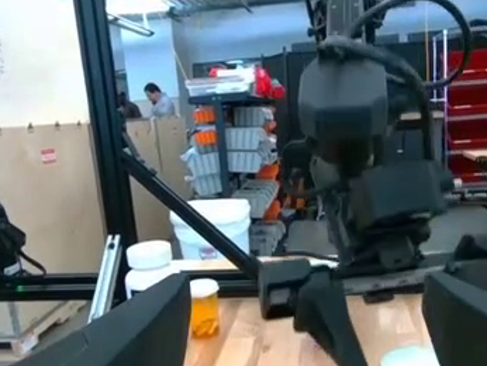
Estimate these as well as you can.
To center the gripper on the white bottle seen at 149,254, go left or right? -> left
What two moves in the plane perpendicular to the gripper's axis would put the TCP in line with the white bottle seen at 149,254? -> left 14.1 cm, then down 17.5 cm
